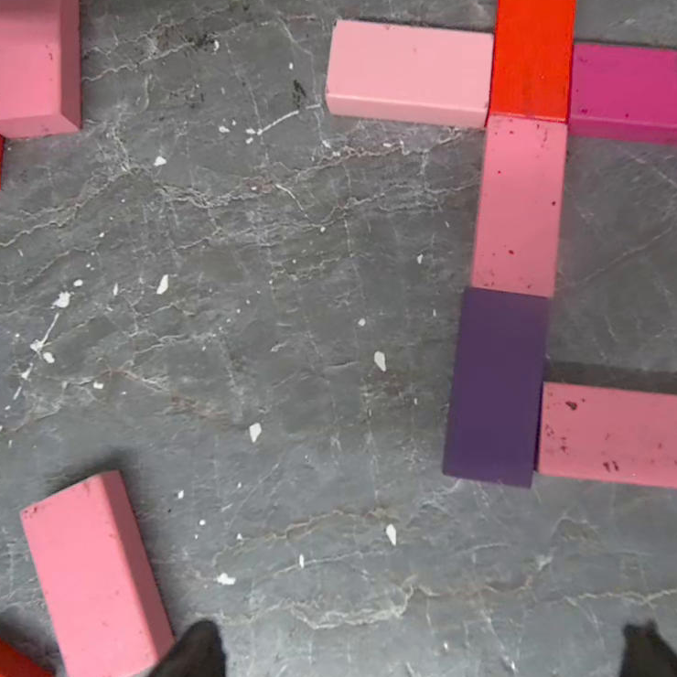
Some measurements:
The camera is separated from the light pink foot block at pixel <80, 527> by 8.0 in.
The purple block at pixel <501, 329> measures 1.2 in across.
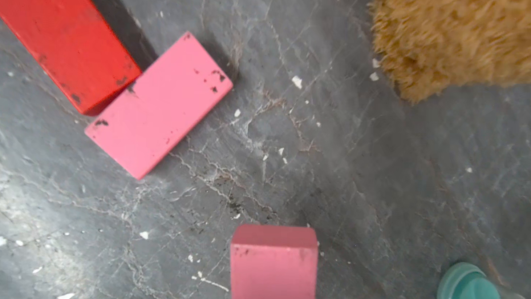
The camera is separated from the light pink foot block at pixel <174, 94> by 4.4 in.
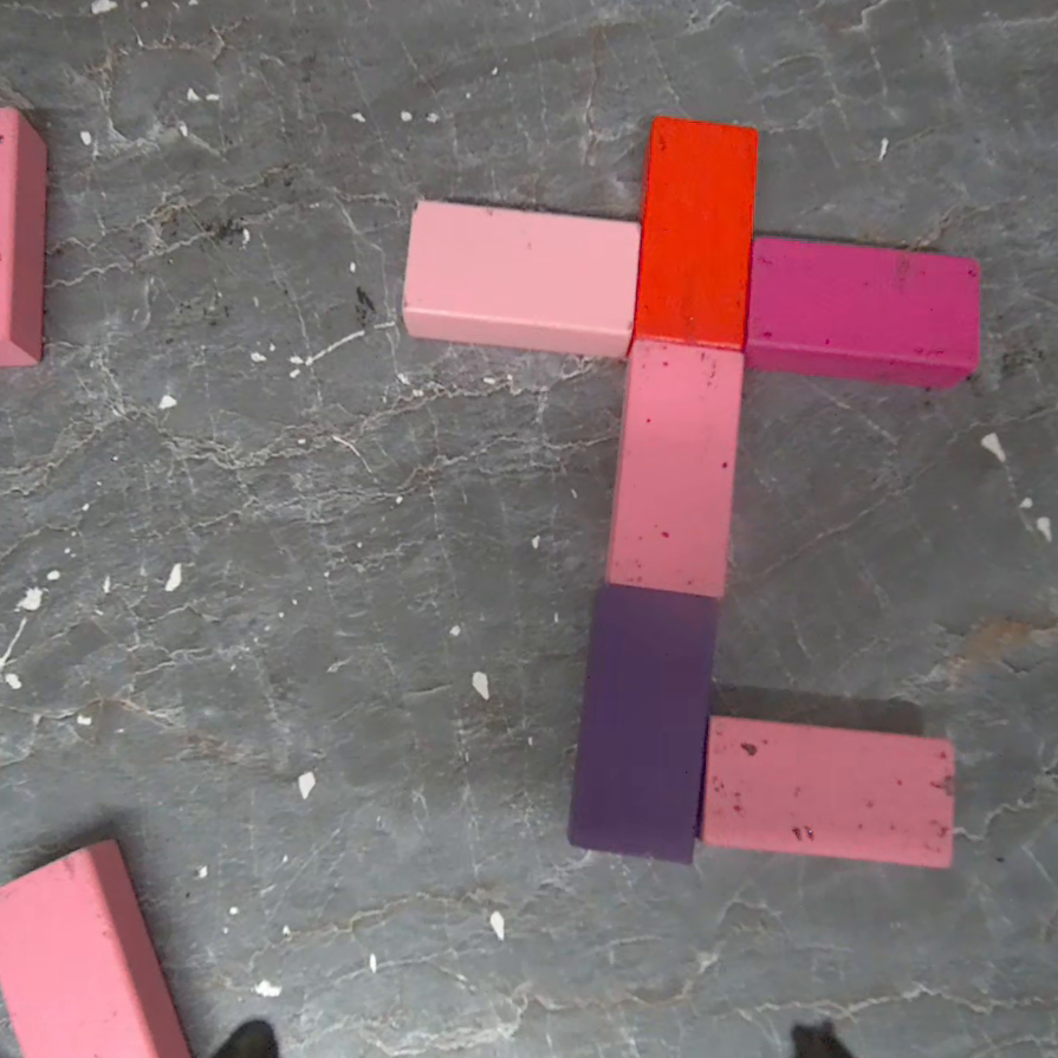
The camera is separated from the light pink foot block at pixel <71, 949> by 7.3 in.
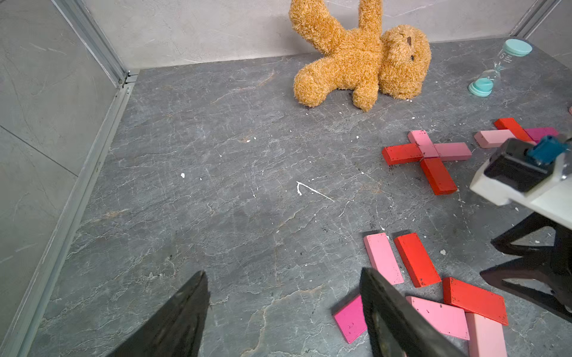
The camera is separated from the light pink block at pixel <485, 330> by 9.0 in.
